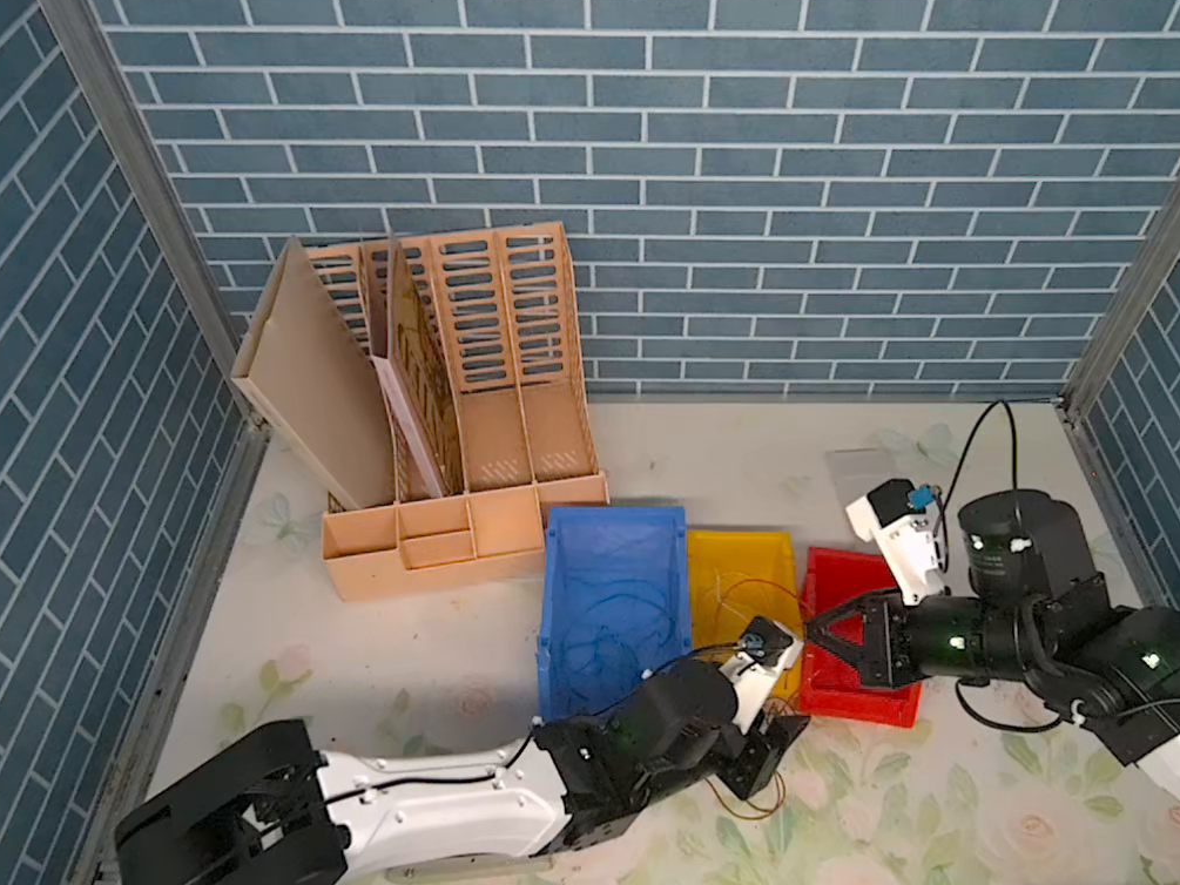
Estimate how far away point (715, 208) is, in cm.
104.0
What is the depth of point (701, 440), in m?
1.205
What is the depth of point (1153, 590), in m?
1.096
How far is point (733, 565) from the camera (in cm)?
102.6
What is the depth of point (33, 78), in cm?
82.2
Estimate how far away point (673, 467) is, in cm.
116.5
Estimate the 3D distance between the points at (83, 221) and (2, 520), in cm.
32.5
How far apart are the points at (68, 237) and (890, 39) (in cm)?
85.8
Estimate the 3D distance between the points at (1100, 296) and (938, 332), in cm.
20.6
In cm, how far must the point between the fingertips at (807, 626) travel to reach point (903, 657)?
10.4
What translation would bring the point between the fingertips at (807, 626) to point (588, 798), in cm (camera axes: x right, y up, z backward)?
-17.2, -10.1, 10.7
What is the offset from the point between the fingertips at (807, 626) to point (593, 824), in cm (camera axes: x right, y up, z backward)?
-16.9, -12.0, 10.4
